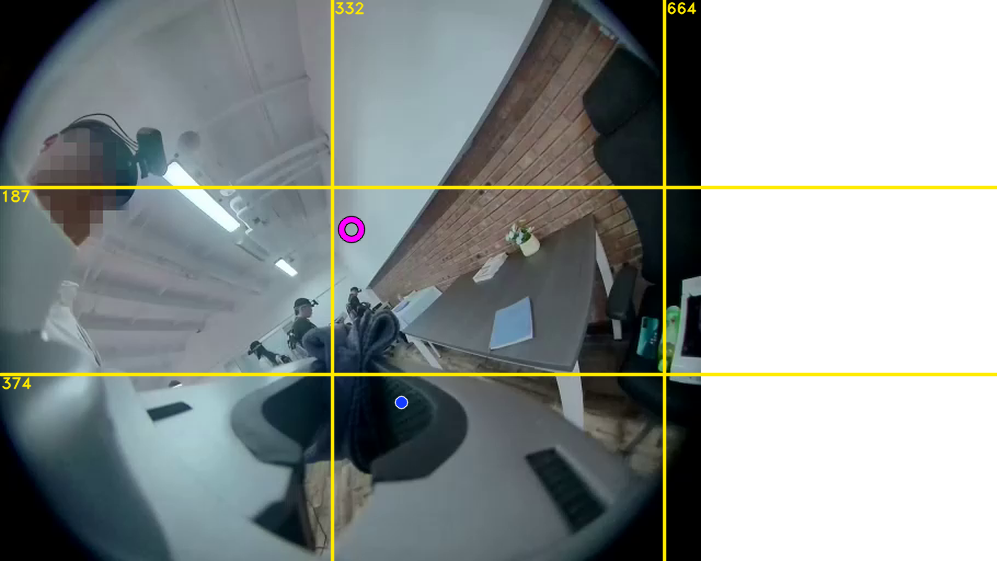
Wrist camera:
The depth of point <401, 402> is 0.06 m.
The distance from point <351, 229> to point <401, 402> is 3.01 m.
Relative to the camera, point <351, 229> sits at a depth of 2.92 m.
